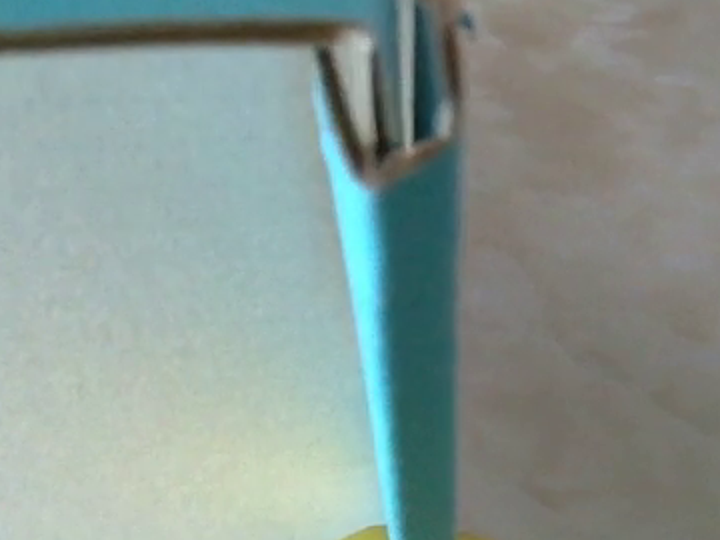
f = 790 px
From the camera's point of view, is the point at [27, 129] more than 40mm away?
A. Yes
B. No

A

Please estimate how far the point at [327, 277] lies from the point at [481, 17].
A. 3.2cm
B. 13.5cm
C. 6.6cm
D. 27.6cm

D

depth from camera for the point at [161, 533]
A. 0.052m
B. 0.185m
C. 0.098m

C

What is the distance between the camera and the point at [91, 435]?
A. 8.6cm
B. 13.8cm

A

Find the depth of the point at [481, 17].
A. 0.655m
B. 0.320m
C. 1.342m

B

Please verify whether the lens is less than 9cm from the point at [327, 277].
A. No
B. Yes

B

